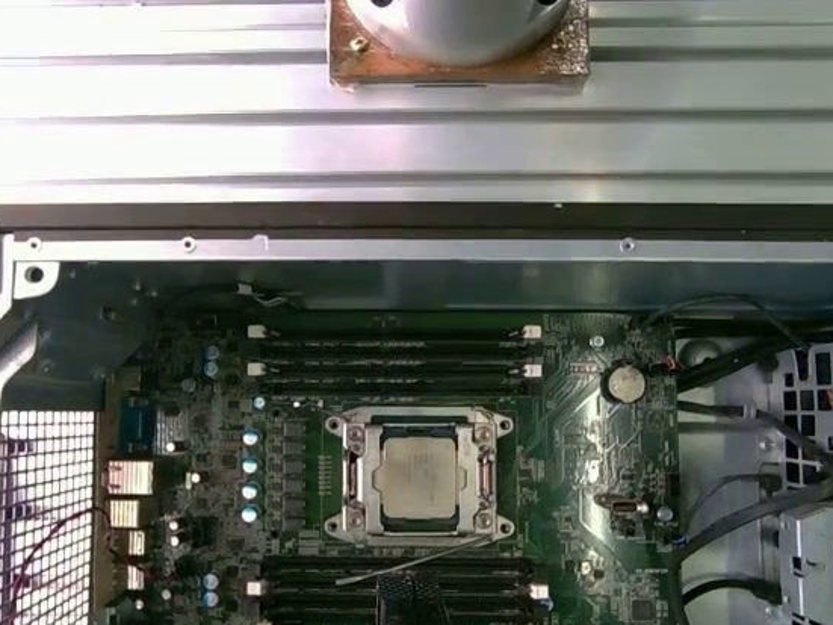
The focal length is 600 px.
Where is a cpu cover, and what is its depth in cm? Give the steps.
Position in the image: (476, 481)
Edges: (342, 475), (495, 475)
Apparent size = 495 - 342 = 153 px
Real size: about 8.2 cm
Depth = focal length * real size / apparent size = 600 * 8.2 / 153 = 32.2 cm
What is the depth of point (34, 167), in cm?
36.5
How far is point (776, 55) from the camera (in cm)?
36.1
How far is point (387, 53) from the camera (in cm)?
36.1
